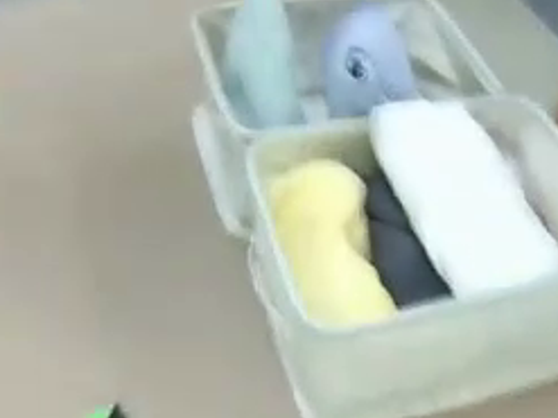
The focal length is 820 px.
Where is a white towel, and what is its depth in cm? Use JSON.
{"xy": [484, 238], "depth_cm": 63.0}
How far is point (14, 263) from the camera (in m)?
0.762
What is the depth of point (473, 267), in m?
0.618
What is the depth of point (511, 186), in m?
0.671
